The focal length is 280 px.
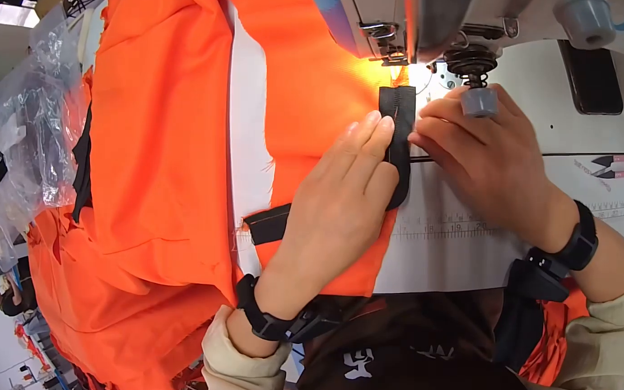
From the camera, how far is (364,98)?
9.06 inches

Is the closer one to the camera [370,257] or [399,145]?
[399,145]

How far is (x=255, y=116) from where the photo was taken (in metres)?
0.27

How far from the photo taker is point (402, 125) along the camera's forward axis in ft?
0.72

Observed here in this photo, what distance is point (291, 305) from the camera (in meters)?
0.23

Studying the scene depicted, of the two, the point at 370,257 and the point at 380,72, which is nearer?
the point at 380,72

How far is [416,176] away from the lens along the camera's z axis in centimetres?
23.2

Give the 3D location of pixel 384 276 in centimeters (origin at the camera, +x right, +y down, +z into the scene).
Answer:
(6.8, 7.7, 25.0)

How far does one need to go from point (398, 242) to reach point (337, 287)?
0.07 meters

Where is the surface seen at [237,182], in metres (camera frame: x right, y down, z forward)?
(-0.079, -0.014, 0.288)

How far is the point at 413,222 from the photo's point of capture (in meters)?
0.24

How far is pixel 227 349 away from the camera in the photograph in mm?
246

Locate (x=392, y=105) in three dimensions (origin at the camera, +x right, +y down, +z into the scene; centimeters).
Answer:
(6.8, -7.6, 22.1)

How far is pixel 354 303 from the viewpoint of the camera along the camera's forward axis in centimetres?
38.7

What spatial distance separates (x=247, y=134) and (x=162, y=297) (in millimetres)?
457

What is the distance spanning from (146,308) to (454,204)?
1.959 feet

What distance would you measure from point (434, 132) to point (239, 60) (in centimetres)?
21.6

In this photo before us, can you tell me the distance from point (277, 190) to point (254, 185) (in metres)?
0.03

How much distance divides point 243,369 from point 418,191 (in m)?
0.25

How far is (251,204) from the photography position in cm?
28.5
